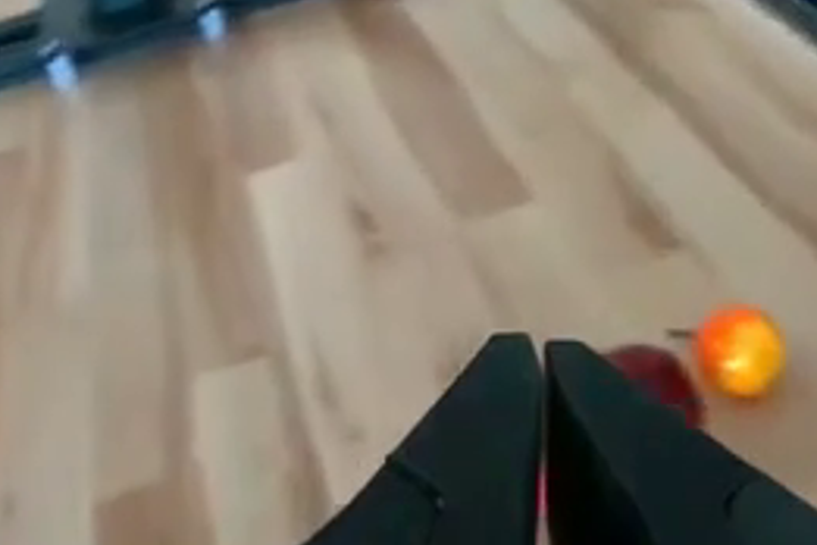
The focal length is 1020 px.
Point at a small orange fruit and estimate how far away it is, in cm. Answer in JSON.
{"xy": [737, 342], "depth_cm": 36.2}
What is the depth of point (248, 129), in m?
0.59
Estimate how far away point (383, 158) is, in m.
0.54
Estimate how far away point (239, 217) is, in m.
0.53
